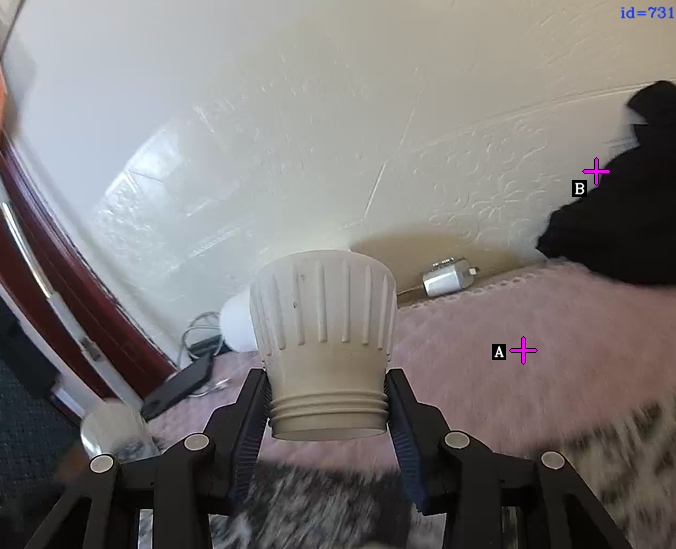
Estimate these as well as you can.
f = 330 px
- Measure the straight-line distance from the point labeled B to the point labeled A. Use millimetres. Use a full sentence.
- The straight-line distance between the point labeled B and the point labeled A is 220 millimetres.
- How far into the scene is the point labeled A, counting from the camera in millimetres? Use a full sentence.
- The point labeled A is at a depth of 204 millimetres.
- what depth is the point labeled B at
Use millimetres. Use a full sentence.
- The range from the camera to the point labeled B is 256 millimetres.
